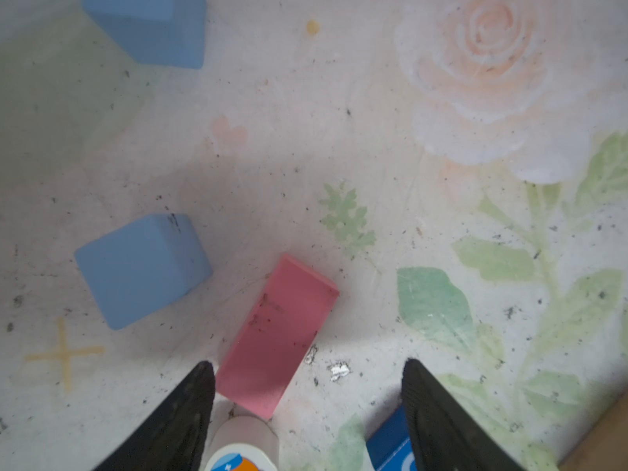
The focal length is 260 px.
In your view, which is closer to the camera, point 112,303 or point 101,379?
point 112,303

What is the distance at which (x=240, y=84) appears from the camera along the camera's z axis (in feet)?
0.384

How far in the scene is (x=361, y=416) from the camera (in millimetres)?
135

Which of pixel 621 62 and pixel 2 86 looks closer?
pixel 2 86

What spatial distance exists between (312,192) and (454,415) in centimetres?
9.0

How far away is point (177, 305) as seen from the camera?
0.122 meters

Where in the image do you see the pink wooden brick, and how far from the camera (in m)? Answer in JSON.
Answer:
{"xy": [276, 334], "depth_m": 0.113}

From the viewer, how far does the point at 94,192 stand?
115mm

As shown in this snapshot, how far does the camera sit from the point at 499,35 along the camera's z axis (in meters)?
0.126

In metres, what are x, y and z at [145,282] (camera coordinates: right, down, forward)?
(-0.058, 0.015, 0.091)

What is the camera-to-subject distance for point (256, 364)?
0.113 metres

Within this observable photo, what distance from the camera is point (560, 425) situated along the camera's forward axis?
0.480ft

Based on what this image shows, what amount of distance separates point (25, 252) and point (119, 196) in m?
0.046

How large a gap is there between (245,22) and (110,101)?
68 mm

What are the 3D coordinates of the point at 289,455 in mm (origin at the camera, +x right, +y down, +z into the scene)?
(-12, 101, 133)

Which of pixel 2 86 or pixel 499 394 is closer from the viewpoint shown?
pixel 2 86

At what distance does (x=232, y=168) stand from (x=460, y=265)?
4.70 inches

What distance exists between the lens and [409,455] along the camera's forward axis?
0.402 ft
